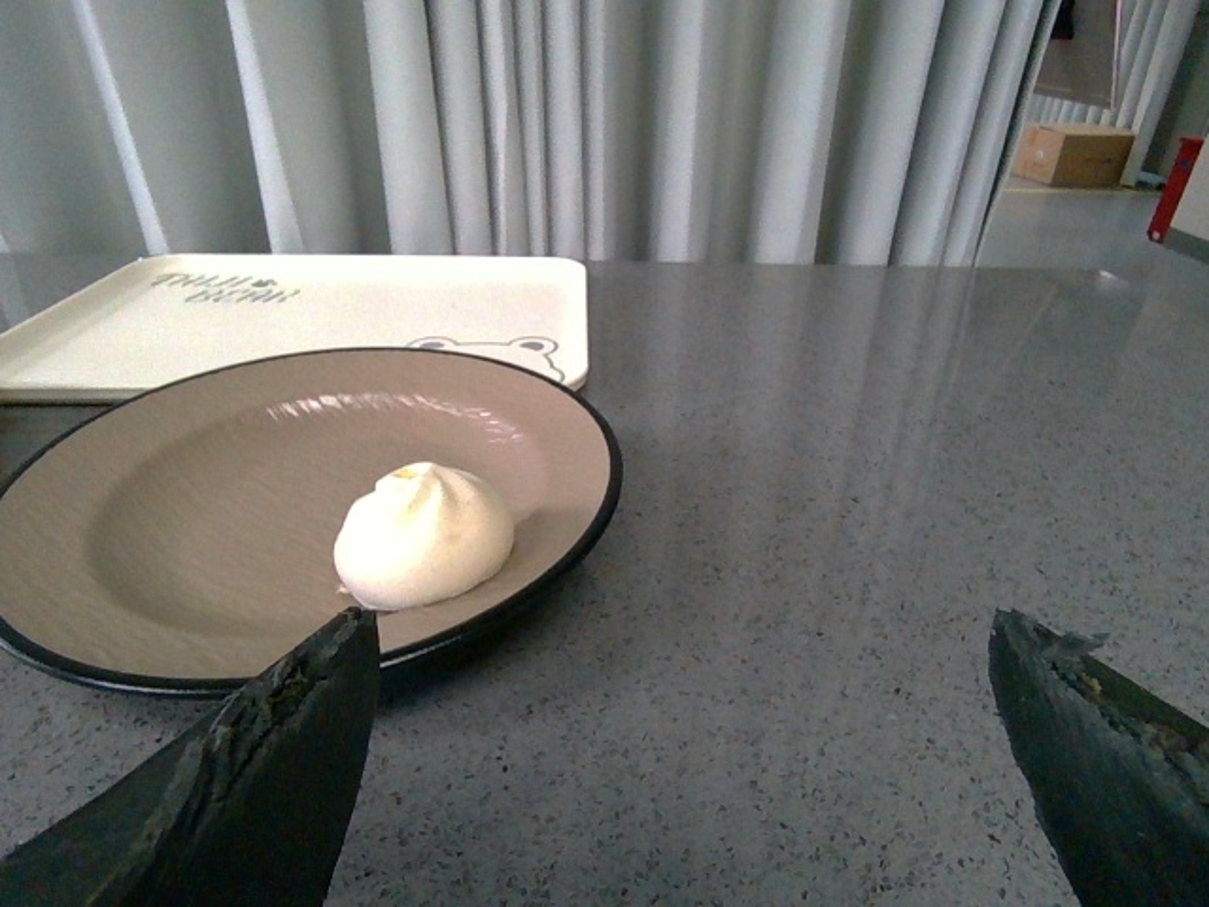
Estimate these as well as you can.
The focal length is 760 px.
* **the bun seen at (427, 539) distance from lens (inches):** 9
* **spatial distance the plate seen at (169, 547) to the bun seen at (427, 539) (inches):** 5
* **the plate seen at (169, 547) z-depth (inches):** 11
